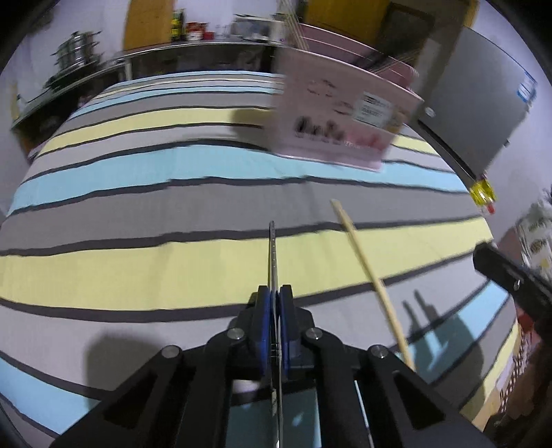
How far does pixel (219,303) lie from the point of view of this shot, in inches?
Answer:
4.6 in.
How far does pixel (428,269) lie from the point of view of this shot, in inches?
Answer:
6.4 in.
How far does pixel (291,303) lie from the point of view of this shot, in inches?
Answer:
4.0 in.
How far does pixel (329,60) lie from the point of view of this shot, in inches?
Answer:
4.8 in.
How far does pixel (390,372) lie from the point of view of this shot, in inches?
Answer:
2.1 in.
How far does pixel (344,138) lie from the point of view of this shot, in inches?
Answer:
7.6 in.
